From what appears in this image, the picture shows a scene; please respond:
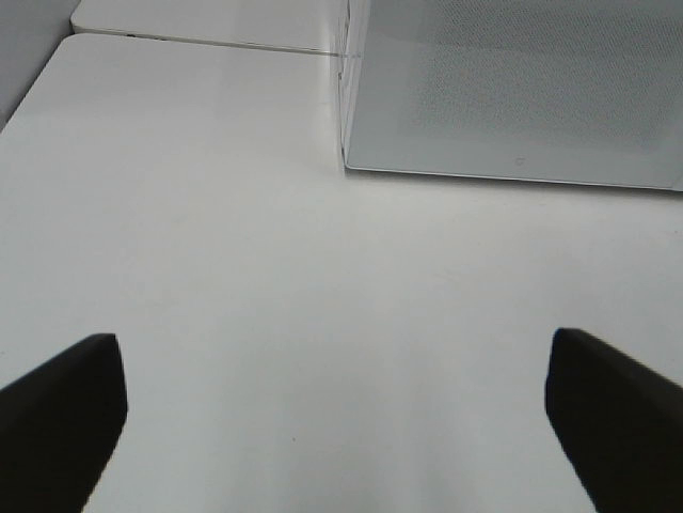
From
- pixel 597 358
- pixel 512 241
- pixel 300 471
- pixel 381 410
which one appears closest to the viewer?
pixel 597 358

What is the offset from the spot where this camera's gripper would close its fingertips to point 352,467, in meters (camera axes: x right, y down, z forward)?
(0.009, 0.125, 0.234)

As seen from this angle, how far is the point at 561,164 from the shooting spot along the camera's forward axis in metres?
0.536

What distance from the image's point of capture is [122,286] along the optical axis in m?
0.437

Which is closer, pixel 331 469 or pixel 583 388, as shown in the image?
pixel 583 388

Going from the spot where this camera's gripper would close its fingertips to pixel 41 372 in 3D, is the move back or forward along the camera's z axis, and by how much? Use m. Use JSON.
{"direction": "back", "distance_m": 0.024}

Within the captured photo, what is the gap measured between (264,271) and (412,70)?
0.217m

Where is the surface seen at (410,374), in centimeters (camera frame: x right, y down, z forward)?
(5.4, 10.8, 40.5)

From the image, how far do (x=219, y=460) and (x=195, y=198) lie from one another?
252 mm

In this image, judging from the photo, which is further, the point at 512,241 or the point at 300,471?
the point at 512,241

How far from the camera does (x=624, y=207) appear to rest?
55.7 cm

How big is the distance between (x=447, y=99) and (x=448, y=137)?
43 mm

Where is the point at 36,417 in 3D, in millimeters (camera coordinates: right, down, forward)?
(-50, 30, 87)

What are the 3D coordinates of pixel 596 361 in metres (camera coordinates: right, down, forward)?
(0.049, 0.025, 0.102)

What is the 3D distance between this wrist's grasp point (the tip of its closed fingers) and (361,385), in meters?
0.288

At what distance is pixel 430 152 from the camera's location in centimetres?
52.6

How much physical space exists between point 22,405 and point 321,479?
0.297 meters

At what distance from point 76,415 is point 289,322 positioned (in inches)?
12.99

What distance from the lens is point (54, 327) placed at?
40.6 centimetres

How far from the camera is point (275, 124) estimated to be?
0.605m

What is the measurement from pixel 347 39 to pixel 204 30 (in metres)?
0.262

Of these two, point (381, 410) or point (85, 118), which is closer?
point (381, 410)

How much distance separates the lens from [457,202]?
1.777 feet

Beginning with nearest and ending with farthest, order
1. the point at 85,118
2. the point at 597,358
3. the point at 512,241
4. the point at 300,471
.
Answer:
the point at 597,358 < the point at 300,471 < the point at 512,241 < the point at 85,118

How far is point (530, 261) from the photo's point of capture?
496mm

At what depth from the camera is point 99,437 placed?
0.356 feet

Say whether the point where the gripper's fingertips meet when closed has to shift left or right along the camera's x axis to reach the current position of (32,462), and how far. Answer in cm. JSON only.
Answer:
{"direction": "left", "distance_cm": 5.0}
